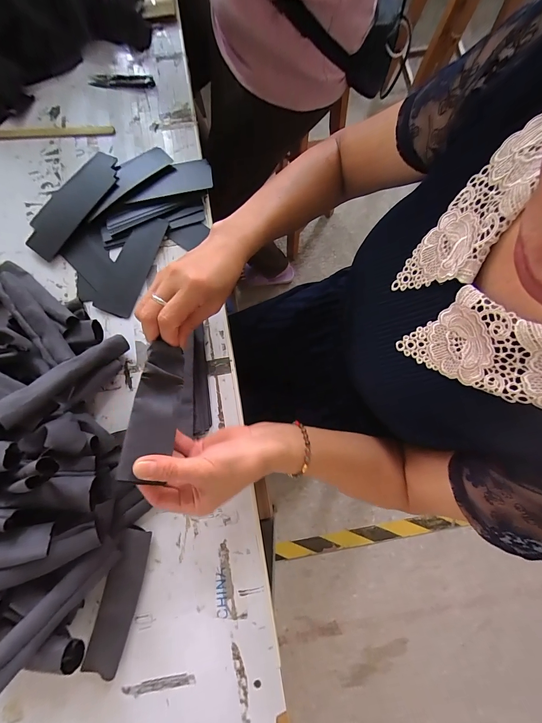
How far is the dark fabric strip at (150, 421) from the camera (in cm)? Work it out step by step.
Opposite edges: (172, 346), (137, 484)
True size ≈ 13.7 cm
Size in the image = √((172 - 137)² + (484 - 346)²) = 142 px
Focal length ≈ 310 px
Depth = focal length × true size / size in the image = 310 × 13.7 / 142 = 29.9 cm
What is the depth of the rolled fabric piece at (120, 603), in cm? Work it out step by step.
Opposite edges: (139, 527), (98, 674)
True size ≈ 17.2 cm
Size in the image = √((139 - 98)² + (674 - 527)²) = 153 px
Depth = focal length × true size / size in the image = 310 × 17.2 / 153 = 34.8 cm
